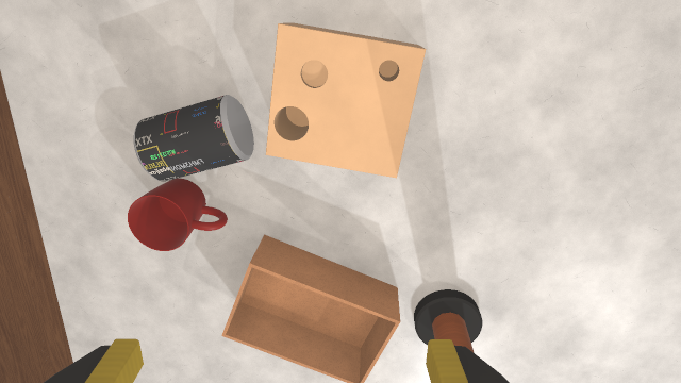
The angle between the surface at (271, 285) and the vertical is 90°.
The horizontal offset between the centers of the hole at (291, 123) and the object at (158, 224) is 8 inches.
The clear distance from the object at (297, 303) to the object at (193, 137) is 4 inches.
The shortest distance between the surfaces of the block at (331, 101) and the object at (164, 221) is 4 inches.
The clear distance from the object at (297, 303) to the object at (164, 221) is 2 inches.
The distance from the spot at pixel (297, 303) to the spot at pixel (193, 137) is 11 inches.
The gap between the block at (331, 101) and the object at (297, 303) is 5 inches.
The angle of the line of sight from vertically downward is 23°.
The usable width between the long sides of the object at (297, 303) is 4 inches.
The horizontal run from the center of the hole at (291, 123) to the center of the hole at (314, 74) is 2 inches.
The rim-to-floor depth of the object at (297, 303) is 3 inches.
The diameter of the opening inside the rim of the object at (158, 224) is 3 inches.
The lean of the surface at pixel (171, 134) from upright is 64°.
